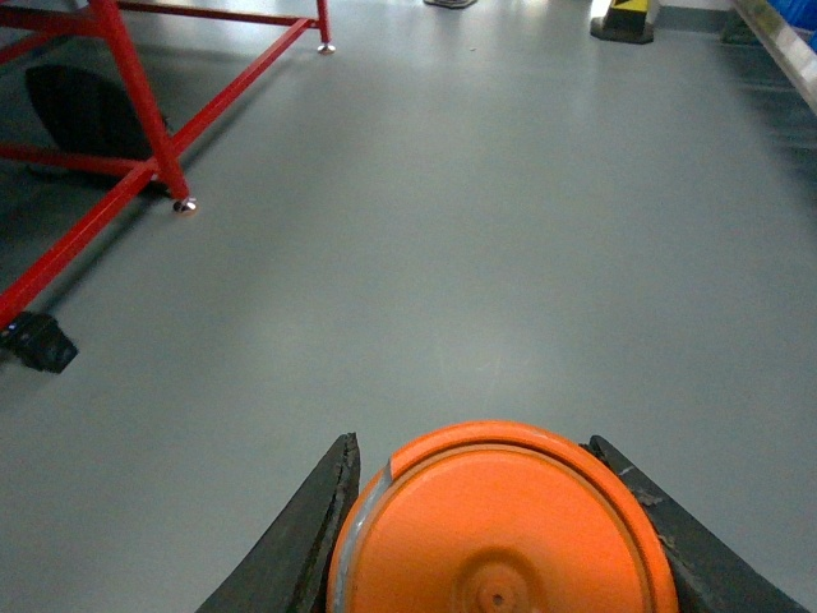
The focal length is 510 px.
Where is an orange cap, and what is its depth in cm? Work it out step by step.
Position in the image: (489, 516)
Edges: (349, 517), (646, 517)
Span in the image = 646 − 349 = 297 px
True span ≈ 4.1 cm
Depth = focal length × true span ÷ span in the image = 510 × 4.1 ÷ 297 = 7.0 cm
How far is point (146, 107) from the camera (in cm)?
142.3
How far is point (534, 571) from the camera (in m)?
0.06
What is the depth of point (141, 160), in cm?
165.4
